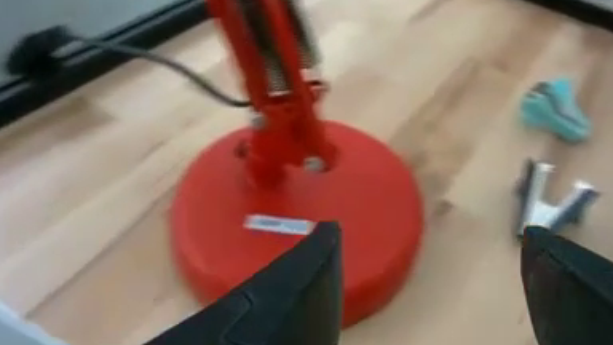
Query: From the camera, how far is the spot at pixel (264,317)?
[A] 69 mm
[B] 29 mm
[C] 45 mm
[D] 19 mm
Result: [A] 69 mm
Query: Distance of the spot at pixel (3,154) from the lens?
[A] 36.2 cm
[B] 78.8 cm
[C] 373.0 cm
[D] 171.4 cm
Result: [A] 36.2 cm
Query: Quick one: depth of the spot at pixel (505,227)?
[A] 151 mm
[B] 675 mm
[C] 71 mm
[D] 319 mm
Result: [D] 319 mm
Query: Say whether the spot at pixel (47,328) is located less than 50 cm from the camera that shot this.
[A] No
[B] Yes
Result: [B] Yes
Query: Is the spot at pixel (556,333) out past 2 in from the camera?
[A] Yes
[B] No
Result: [A] Yes
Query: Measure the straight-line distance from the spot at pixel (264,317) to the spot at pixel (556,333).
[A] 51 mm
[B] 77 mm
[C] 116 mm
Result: [A] 51 mm
